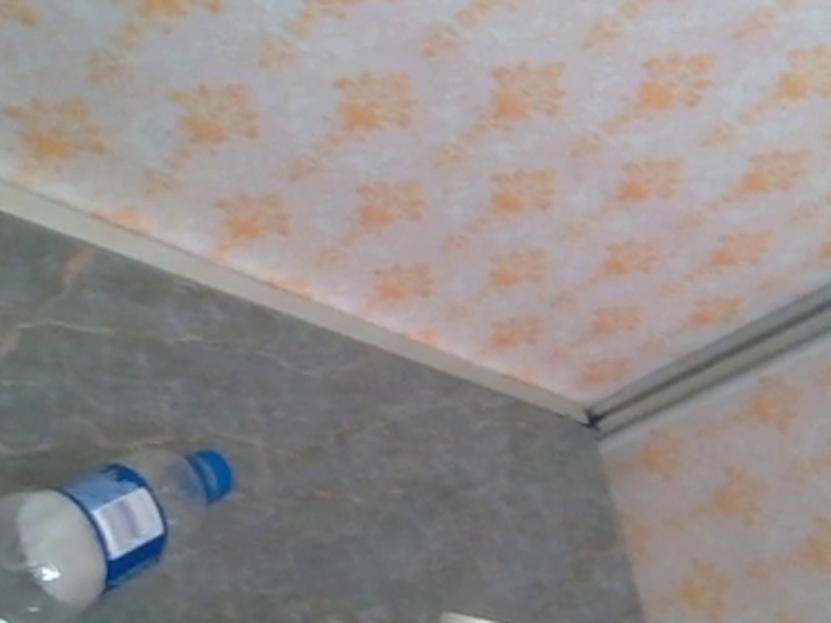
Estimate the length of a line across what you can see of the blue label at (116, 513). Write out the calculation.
Actual size ≈ 5.0 cm
Edge pixels: (98, 472), (141, 568)
Size in the image = √((141 - 98)² + (568 - 472)²) = 105 px
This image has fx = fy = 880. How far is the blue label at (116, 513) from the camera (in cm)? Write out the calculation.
Depth = focal length × actual size / size in the image = 880 × 5.0 / 105 = 41.9 cm
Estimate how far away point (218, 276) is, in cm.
62.2
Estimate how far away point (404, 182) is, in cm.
59.9
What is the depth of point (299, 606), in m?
0.530
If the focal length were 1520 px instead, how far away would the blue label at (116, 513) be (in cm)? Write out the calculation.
Depth = focal length × actual size / size in the image = 1520 × 5.0 / 105 = 72.4 cm
